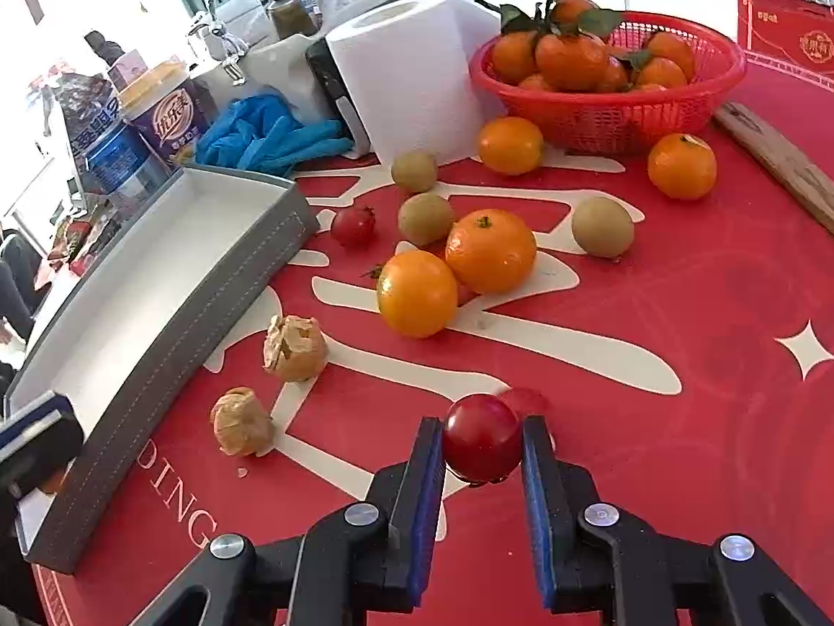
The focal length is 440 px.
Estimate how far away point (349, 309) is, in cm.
21.9
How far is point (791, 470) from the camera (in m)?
0.123
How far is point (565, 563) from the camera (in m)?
0.071
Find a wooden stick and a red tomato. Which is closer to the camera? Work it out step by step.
Wooden stick: pixel (745, 123), depth ≈ 24.0 cm
Red tomato: pixel (480, 428), depth ≈ 11.5 cm
Depths: 11.5 < 24.0
Closer: red tomato
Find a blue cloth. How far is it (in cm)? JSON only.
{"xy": [256, 133], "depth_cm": 33.0}
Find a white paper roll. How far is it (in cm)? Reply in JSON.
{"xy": [400, 58], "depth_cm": 22.9}
